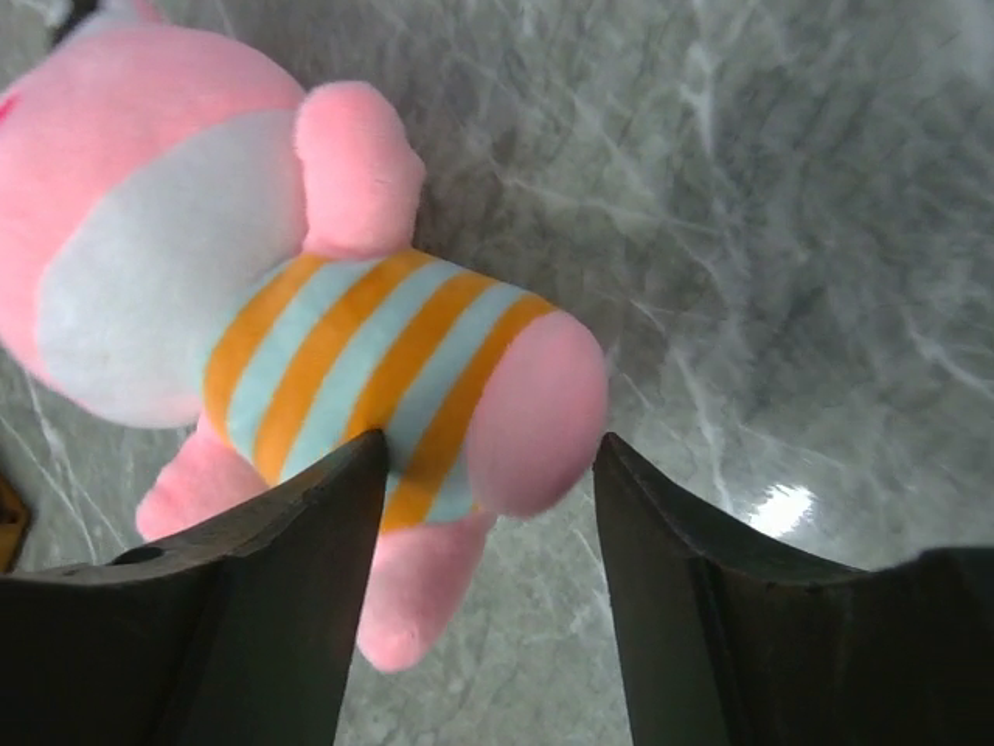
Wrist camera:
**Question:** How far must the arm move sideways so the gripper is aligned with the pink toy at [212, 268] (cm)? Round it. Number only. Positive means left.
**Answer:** 7

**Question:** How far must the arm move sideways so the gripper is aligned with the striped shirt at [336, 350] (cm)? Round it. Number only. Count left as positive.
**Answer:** 3

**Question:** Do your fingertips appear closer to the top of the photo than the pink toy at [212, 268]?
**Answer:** no

